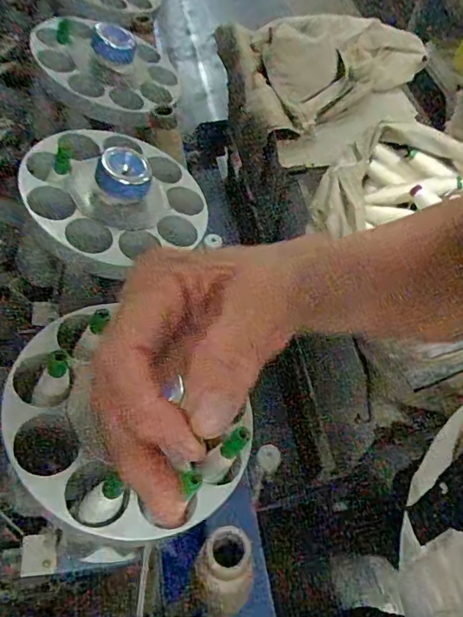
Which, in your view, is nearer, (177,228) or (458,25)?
(177,228)

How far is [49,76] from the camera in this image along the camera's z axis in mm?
735

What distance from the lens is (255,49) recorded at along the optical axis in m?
1.166

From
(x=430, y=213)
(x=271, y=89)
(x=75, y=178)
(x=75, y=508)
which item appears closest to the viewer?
(x=430, y=213)

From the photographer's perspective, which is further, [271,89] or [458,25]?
[458,25]

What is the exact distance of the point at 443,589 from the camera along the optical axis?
0.395m

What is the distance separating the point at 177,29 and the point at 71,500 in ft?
6.864

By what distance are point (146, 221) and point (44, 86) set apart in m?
0.303

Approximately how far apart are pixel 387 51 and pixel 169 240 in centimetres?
97.7

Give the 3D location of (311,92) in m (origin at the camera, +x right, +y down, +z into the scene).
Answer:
(0.186, -0.503, 1.138)

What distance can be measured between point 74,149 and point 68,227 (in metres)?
0.117

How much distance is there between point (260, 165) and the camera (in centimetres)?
115.5

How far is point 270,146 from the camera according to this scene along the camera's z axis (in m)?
1.131

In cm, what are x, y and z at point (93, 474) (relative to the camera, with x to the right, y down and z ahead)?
(-12.4, 14.9, 44.1)

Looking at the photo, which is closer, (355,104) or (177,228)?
(177,228)

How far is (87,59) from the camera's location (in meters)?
0.745

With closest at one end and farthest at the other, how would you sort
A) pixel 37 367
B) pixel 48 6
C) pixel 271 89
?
1. pixel 37 367
2. pixel 48 6
3. pixel 271 89

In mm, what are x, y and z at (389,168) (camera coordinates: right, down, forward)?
(302, -267, 936)

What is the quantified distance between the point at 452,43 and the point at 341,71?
0.645m

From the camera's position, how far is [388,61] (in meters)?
1.275

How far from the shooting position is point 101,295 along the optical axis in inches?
26.40

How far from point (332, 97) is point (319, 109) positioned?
58 mm

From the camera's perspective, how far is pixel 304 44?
1113 millimetres
